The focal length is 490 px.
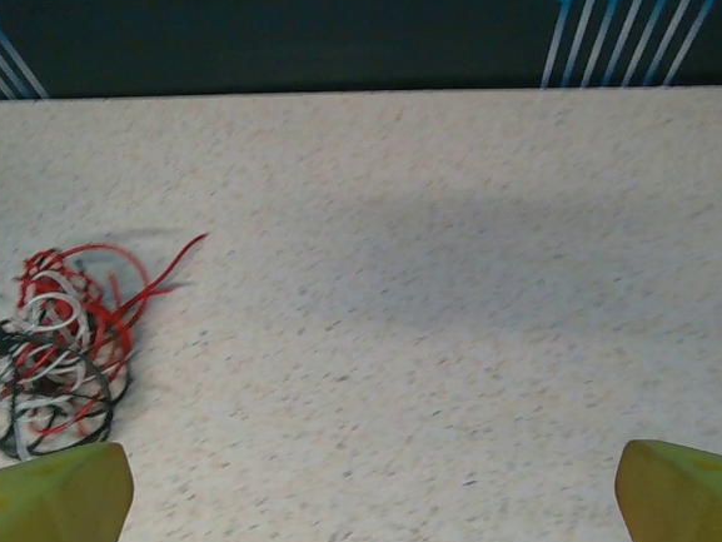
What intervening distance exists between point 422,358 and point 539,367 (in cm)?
7.8

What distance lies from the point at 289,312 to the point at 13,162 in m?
0.324

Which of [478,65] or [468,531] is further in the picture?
[478,65]

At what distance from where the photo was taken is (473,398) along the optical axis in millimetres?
313

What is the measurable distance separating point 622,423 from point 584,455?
0.105 feet

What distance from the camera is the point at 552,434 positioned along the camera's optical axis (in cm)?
29.8

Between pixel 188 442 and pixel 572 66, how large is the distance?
1.455ft

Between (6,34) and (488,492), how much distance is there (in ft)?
1.821

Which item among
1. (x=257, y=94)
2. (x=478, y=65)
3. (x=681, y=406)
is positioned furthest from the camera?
(x=257, y=94)

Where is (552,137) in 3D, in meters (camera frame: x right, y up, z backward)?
(0.166, 0.116, -0.424)

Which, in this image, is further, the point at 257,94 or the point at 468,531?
the point at 257,94

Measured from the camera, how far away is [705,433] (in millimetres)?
290

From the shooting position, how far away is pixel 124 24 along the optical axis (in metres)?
0.437

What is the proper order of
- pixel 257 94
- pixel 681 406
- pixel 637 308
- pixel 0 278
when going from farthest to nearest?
pixel 257 94 > pixel 0 278 > pixel 637 308 > pixel 681 406

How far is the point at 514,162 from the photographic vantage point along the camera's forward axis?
16.26 inches

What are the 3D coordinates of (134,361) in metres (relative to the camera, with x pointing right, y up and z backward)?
(-0.161, -0.064, -0.347)

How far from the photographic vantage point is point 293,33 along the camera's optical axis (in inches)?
17.13

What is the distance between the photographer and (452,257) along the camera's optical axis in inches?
14.56

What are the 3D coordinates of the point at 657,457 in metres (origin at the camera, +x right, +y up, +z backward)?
(0.050, -0.031, -0.080)

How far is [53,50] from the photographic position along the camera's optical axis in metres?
0.463

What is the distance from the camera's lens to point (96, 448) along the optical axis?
0.085m

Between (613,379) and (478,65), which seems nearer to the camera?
(613,379)

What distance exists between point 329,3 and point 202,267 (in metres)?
0.242
